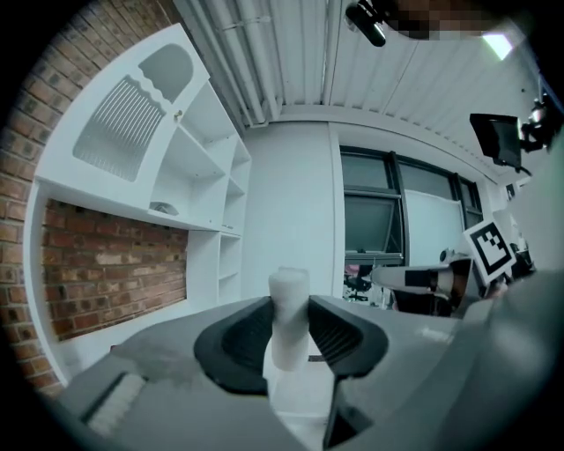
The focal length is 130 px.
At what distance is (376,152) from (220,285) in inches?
96.27

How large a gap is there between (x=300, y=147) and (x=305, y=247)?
1.068 m

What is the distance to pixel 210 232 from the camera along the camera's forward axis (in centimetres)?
65.8

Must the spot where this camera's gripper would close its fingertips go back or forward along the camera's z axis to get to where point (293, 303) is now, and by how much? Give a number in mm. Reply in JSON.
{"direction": "back", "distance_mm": 18}

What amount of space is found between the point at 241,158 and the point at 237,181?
0.193 meters

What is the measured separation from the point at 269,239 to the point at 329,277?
64.4 centimetres

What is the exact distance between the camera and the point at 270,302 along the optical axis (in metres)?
0.097

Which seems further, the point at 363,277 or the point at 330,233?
the point at 363,277

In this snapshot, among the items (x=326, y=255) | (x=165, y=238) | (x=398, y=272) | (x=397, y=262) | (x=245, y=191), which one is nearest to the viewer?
(x=398, y=272)

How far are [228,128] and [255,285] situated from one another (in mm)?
1243

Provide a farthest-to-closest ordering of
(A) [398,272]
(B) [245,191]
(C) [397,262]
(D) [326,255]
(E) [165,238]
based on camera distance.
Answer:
1. (C) [397,262]
2. (D) [326,255]
3. (B) [245,191]
4. (E) [165,238]
5. (A) [398,272]

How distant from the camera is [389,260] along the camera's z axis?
1302 mm

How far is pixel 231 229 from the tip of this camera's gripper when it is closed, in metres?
0.746

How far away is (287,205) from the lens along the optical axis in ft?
4.043

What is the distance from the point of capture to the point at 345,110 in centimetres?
122.2

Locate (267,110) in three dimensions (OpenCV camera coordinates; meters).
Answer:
(-0.199, -1.259, 1.137)

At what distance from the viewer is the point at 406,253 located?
125.5 cm

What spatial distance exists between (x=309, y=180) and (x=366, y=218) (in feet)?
2.972

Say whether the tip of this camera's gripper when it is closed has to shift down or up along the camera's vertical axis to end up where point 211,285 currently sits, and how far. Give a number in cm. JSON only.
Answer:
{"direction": "down", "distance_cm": 25.3}

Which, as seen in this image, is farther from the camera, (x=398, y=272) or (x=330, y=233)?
(x=330, y=233)

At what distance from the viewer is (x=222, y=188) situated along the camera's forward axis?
676 millimetres

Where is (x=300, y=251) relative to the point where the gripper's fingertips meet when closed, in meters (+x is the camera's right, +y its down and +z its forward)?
(0.116, 0.154, 1.055)

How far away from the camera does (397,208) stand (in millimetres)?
1412

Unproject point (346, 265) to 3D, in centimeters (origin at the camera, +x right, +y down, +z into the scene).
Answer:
(70.7, 43.7, 144.4)

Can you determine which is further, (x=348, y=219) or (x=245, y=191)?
(x=348, y=219)

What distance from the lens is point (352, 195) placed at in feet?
4.900

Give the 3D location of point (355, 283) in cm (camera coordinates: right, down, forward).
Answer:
(85.2, 67.7, 145.8)
